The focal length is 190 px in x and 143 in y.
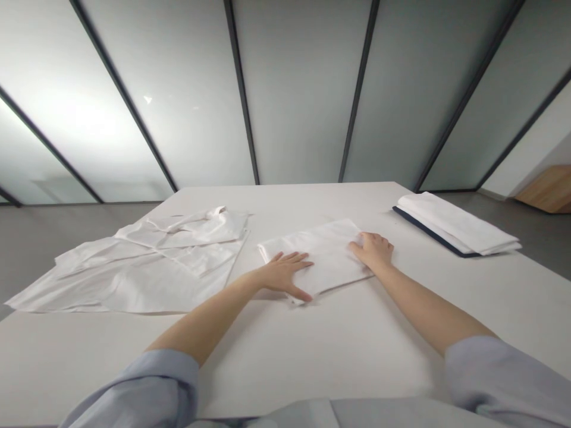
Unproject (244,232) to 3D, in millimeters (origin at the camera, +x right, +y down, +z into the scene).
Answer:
(-137, 84, 617)

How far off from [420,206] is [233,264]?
0.638m

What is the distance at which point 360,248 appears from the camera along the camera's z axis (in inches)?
18.72

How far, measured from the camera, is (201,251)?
53.7cm

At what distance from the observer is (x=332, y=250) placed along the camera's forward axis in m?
0.503

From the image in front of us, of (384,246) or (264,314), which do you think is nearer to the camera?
(264,314)

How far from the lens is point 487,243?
1.626ft

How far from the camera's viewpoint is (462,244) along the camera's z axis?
51.3cm

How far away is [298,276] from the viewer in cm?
43.6

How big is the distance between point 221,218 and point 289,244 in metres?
0.267

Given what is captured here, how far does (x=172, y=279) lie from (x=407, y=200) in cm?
77.7

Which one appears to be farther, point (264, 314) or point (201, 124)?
point (201, 124)

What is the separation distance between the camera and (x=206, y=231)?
58.6 cm

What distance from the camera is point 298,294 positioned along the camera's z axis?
14.54 inches

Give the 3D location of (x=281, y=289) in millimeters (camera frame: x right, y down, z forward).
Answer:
(-8, 198, 364)

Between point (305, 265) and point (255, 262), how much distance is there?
0.131 meters

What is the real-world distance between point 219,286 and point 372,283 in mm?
355

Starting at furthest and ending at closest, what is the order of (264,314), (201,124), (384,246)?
(201,124) → (384,246) → (264,314)

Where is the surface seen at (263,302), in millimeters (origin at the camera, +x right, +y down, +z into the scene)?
(-46, 249, 387)

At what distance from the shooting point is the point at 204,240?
56.9cm

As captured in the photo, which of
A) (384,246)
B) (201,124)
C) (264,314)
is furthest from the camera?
(201,124)

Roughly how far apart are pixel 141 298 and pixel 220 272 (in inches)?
6.52
